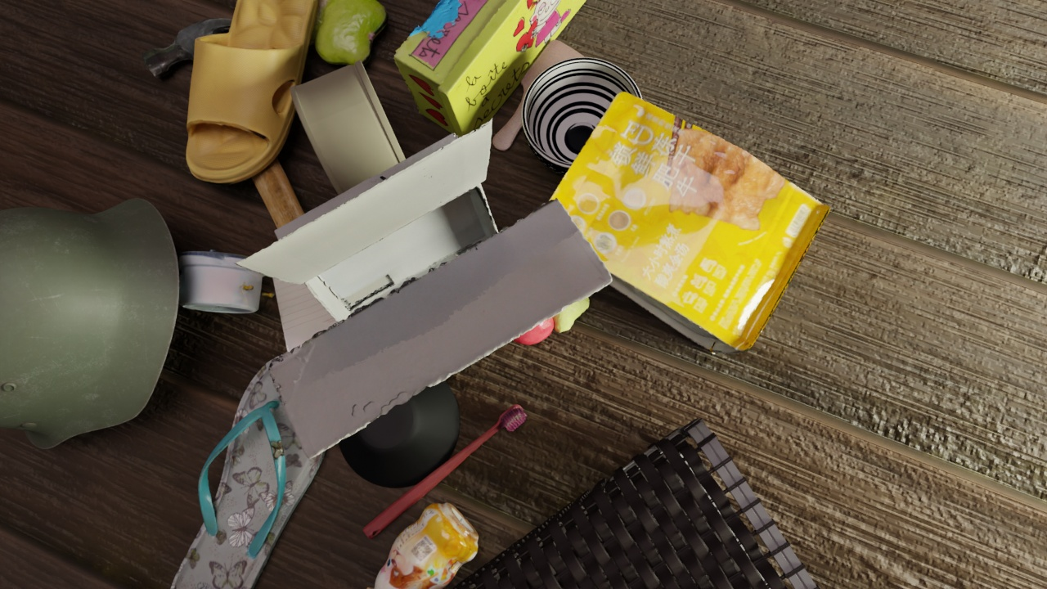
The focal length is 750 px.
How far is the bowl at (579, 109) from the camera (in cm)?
76.5
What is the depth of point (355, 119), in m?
0.715
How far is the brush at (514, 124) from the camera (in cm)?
80.8
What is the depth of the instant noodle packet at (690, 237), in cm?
70.3
